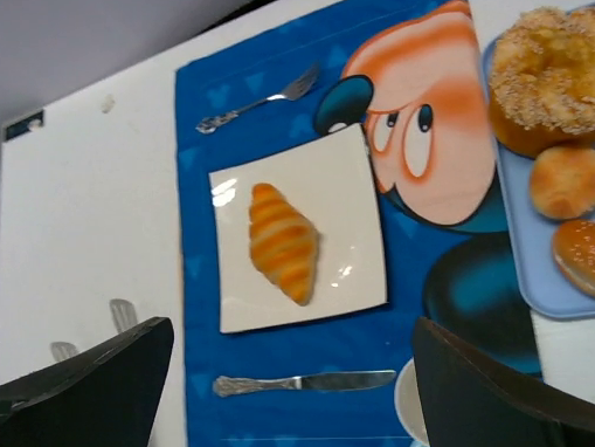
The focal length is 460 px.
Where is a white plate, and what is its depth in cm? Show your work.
Location: (324, 176)
Edge pixels: (281, 154), (307, 320)
Apparent span = sqrt((307 - 281)^2 + (320 - 154)^2) = 168 px
Actual span: about 20.9 cm
Distance = focal length * actual span / apparent span = 460 * 20.9 / 168 = 57.2 cm
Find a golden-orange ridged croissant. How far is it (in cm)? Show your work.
Location: (284, 238)
Edge pixels: (250, 243), (318, 243)
Apparent span = 318 - 250 = 68 px
Actual span: about 7.8 cm
Distance = focal length * actual span / apparent span = 460 * 7.8 / 68 = 52.8 cm
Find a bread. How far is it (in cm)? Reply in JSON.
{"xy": [594, 255], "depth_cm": 38.4}
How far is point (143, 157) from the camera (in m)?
0.687
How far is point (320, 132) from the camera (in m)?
0.560
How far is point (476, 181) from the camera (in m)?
0.475
